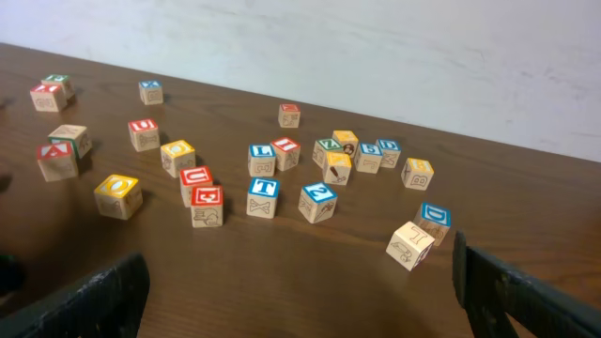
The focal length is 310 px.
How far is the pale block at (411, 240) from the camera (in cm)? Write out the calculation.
True size ~ 3.9 cm
Edge pixels: (397, 260), (421, 229)
Size in pixels = sqrt((421 - 397)**2 + (260 - 229)**2) = 39 px
Depth = focal length * true size / size in pixels = 310 * 3.9 / 39 = 31.0 cm
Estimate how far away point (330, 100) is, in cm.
60.4
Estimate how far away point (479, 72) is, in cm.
53.2
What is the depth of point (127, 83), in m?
0.572
